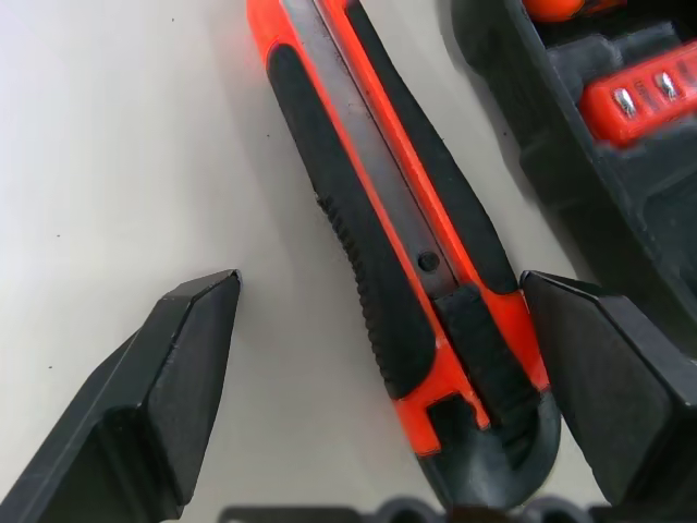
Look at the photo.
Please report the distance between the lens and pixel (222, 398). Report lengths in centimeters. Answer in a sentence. Seen from the camera, pixel (222, 398) lies at a depth of 9.6 cm.
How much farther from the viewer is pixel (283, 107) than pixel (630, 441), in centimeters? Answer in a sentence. Subtracting the depth of pixel (630, 441) from that of pixel (283, 107) gives 4.4 cm.
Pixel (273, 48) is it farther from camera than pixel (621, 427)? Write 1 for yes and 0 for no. 1
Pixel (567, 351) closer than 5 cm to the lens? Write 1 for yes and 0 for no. 0
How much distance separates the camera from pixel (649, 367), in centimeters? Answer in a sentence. Measured from the camera, pixel (649, 367) is 6.2 cm away.
